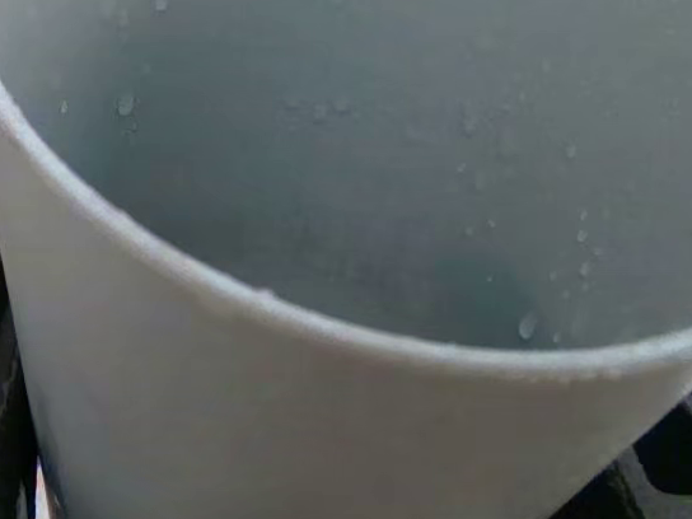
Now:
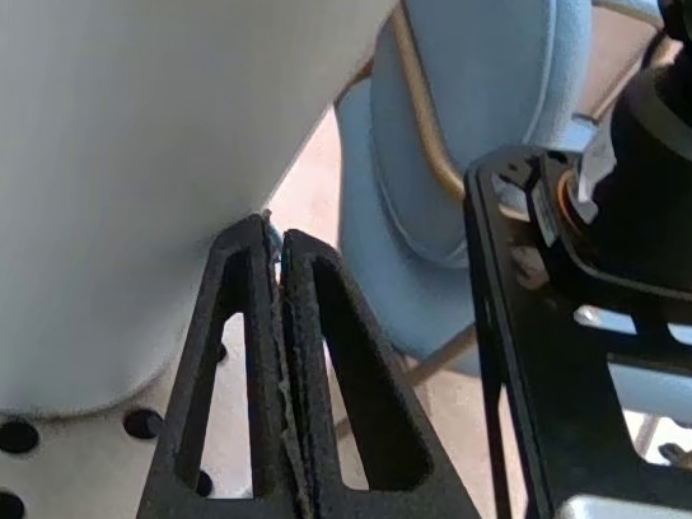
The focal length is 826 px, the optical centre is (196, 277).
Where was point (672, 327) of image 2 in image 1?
out of view
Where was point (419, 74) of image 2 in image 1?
hidden
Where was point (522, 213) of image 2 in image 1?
hidden
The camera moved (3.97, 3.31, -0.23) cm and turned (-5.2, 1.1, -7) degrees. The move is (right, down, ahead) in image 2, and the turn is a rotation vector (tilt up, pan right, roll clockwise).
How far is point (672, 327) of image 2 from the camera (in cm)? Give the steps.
In image 1: out of view, so can't triangulate
Depth by eye ≈ 37.9 cm
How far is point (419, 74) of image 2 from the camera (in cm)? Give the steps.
In image 1: hidden, so can't triangulate
Depth by eye ≈ 77.9 cm
